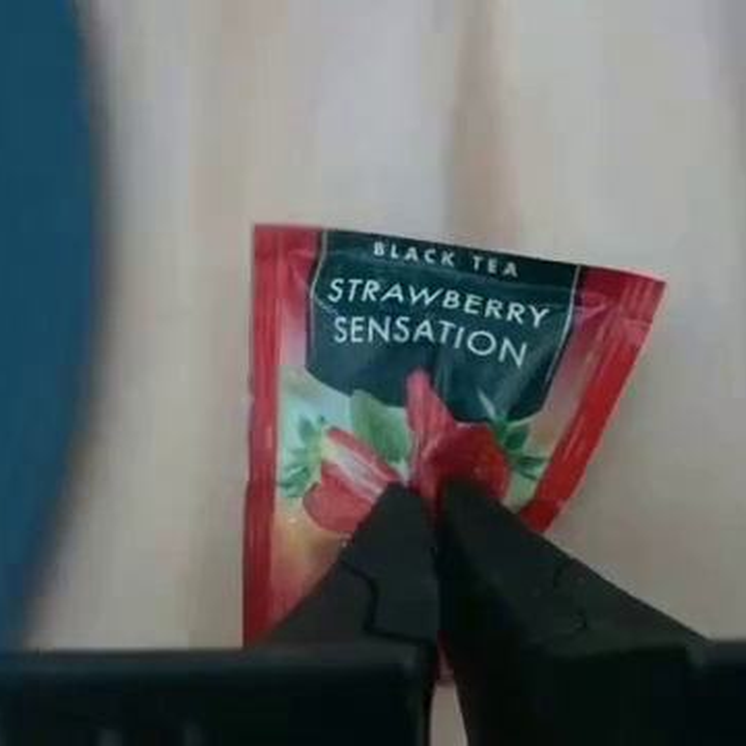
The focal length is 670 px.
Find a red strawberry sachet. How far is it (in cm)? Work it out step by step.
Pixel: (444, 353)
Edges: (250, 433), (594, 443)
Size in pixels = √((594 - 250)² + (443 - 433)²) = 344 px
Actual size ≈ 5.3 cm
Distance = focal length · actual size / size in pixels = 670 · 5.3 / 344 = 10.3 cm
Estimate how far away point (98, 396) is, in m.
0.12
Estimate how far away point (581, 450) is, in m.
0.10
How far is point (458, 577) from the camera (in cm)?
8.2
